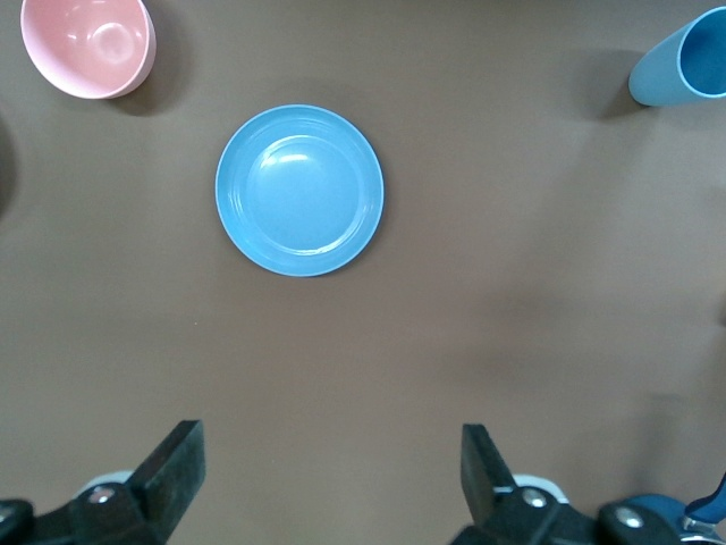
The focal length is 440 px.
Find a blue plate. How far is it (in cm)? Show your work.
Pixel: (298, 173)
Endpoints: (299, 106), (299, 275)
Apparent size = 275 - 106 = 169 px
Physical size ~ 19.9 cm
Distance = focal length * physical size / apparent size = 440 * 19.9 / 169 = 51.8 cm
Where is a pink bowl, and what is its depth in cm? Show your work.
Pixel: (92, 48)
Endpoints: (26, 49), (155, 49)
Apparent size = 155 - 26 = 129 px
Physical size ~ 13.5 cm
Distance = focal length * physical size / apparent size = 440 * 13.5 / 129 = 46.0 cm
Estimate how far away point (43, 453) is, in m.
0.615
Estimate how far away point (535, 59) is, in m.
0.505
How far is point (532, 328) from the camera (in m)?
0.564
